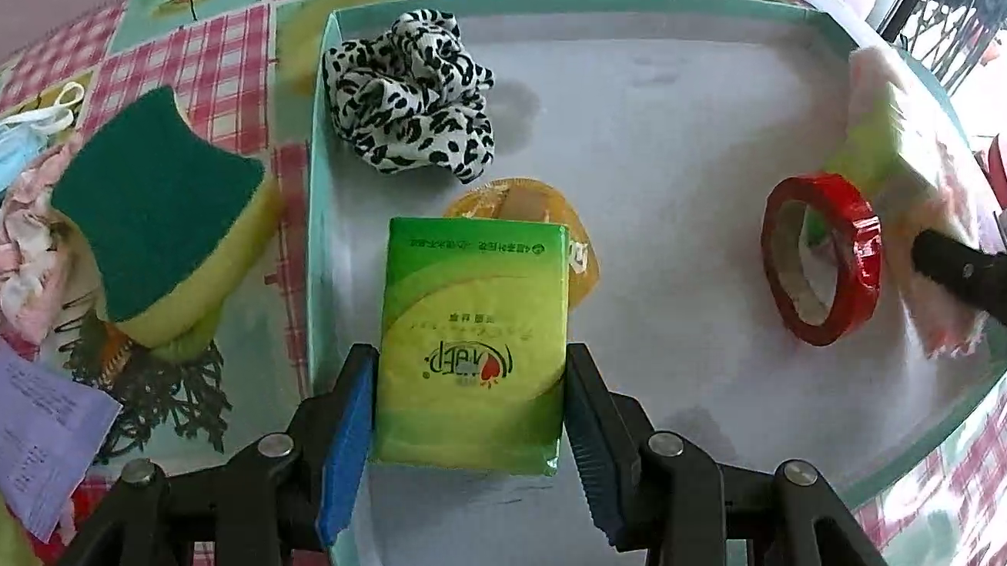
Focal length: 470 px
If the camera swivels sideways, in which direction, right or left, is the white tray located at <683, 138> lost before it is ever centred?
(A) right
(B) left
B
If this image were split down the middle into two tiles, which tile would lack the green-and-yellow sponge, left or right?
(A) left
(B) right
B
In a horizontally flipped copy of this photo, is the green-and-yellow sponge to the left or right of the black-and-white spotted scrunchie?
(A) right
(B) left
A
Reading the photo row by row from the top, which of the green-and-yellow sponge or the green tissue pack would you reach first?
(A) the green tissue pack
(B) the green-and-yellow sponge
B
